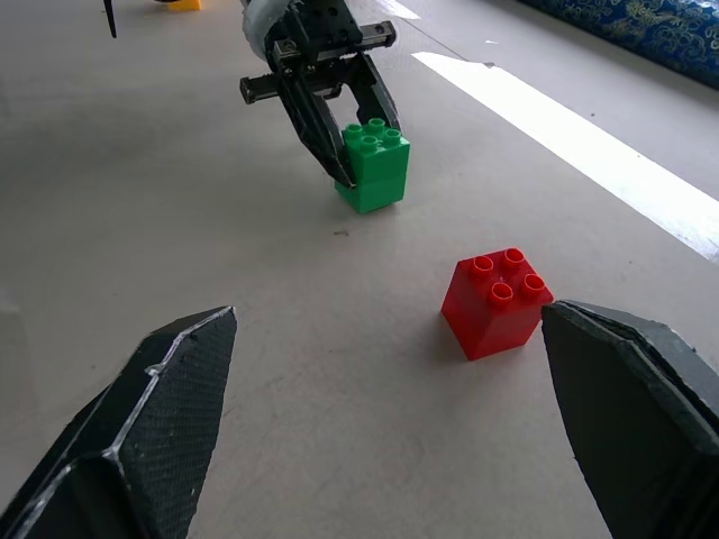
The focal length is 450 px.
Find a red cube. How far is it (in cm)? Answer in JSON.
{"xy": [495, 298], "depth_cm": 17.6}
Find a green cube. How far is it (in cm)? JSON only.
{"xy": [378, 148], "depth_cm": 23.8}
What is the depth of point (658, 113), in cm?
35.7
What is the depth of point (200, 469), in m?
0.08
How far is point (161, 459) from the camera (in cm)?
6.5
